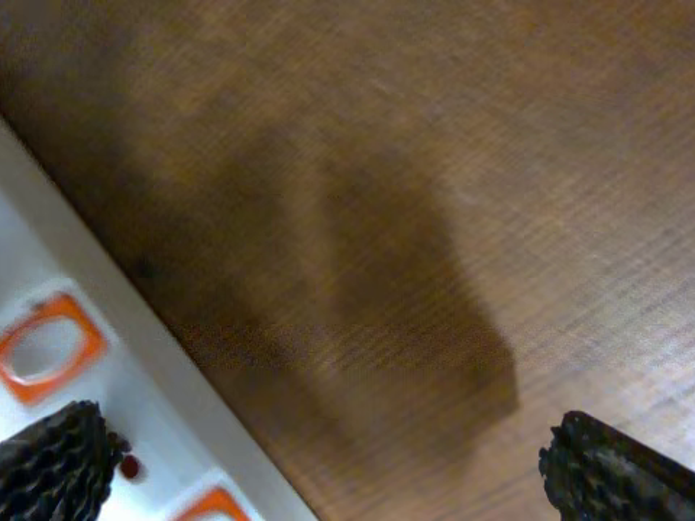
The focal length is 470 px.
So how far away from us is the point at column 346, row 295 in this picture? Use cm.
approximately 11.4 cm
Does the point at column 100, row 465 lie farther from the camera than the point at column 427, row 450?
no
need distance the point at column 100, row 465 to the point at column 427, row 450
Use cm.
approximately 7.4 cm
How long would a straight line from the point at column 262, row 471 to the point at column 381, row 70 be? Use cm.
approximately 9.9 cm
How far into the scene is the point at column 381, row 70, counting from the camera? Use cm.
approximately 10.7 cm
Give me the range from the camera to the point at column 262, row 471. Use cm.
approximately 11.4 cm
